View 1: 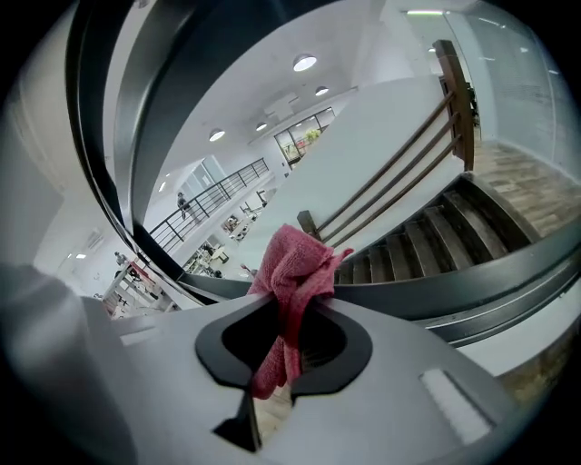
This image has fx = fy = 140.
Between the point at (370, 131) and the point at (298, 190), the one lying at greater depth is the point at (298, 190).
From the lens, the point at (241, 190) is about 5.37 m away.
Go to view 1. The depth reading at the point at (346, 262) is 1.81 m.
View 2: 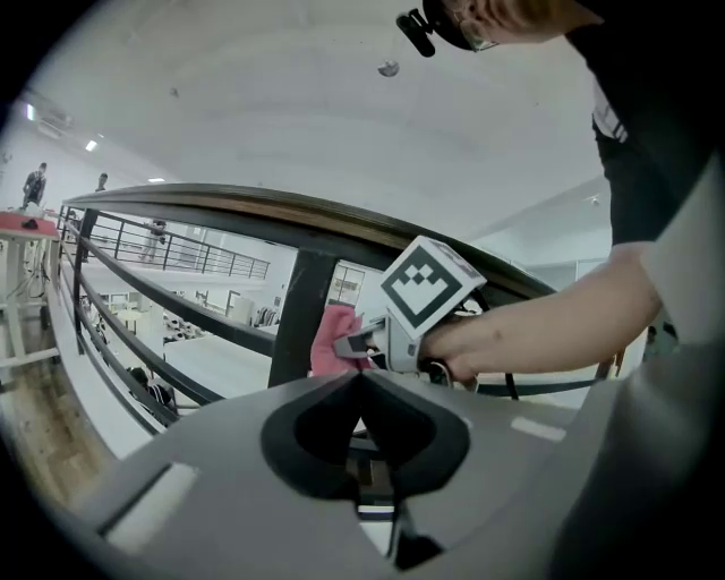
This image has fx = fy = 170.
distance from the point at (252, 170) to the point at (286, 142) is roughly 1.52 m
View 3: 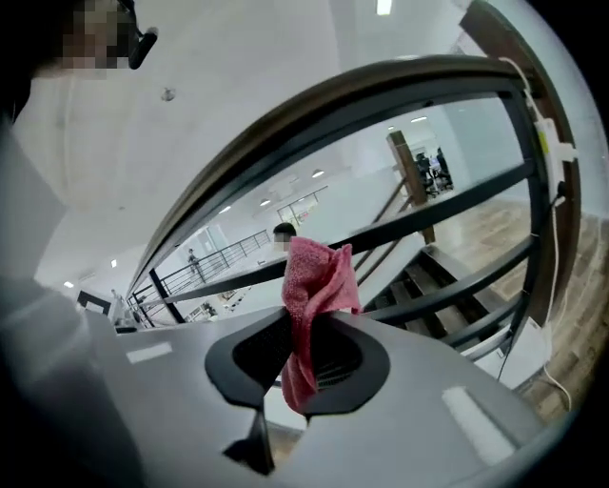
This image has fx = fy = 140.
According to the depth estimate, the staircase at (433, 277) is 1.02 m from the camera.
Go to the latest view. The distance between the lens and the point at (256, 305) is 2.34 m.
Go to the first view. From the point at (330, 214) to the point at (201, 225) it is 3.76 m.
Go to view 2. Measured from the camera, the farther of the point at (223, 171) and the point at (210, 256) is the point at (210, 256).
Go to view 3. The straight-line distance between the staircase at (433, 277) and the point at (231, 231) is 6.70 m.
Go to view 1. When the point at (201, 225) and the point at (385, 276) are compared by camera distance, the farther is the point at (201, 225).
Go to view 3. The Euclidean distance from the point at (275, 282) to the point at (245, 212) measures 5.95 m.
